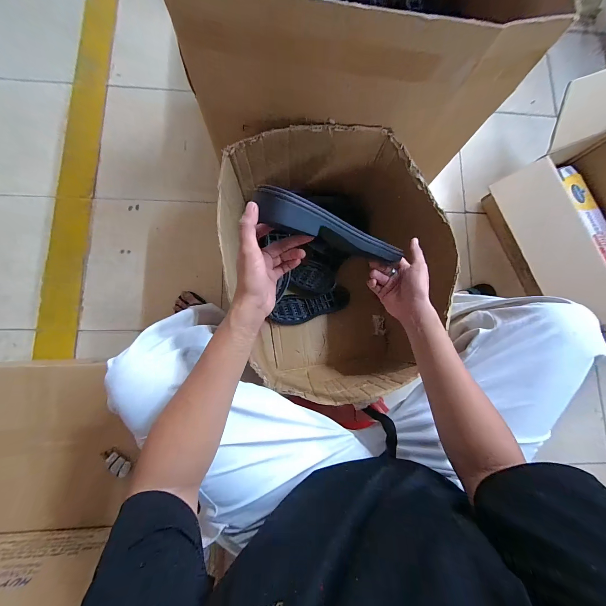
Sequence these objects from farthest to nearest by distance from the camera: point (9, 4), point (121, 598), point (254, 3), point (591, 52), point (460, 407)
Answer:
1. point (591, 52)
2. point (9, 4)
3. point (254, 3)
4. point (460, 407)
5. point (121, 598)

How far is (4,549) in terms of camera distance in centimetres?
44.0

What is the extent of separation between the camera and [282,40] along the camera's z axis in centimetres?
46.5

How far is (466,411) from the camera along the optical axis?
0.336 m

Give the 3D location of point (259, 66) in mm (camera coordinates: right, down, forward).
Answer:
(-79, -435, 488)

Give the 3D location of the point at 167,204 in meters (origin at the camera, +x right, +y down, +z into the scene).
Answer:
(-0.426, -0.310, 0.835)

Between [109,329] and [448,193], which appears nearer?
[109,329]

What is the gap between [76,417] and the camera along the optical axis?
21.57 inches

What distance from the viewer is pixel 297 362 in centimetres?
78.4

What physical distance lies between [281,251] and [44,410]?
1.901 ft

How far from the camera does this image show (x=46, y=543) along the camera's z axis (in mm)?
451

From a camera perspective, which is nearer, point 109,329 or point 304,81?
point 304,81

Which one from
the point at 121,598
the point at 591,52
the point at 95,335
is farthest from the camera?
the point at 591,52

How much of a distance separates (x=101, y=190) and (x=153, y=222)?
17.0cm

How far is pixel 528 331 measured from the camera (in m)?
0.396

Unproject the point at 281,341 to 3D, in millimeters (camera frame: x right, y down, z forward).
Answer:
(-62, 114, 787)

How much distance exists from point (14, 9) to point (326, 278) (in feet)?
4.340

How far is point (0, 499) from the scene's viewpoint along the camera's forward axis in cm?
47.0

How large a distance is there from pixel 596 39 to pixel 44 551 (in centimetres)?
208.4

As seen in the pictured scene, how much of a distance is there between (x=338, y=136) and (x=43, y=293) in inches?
34.82

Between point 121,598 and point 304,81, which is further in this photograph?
point 304,81

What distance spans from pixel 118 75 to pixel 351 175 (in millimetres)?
809

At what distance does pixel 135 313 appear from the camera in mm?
772
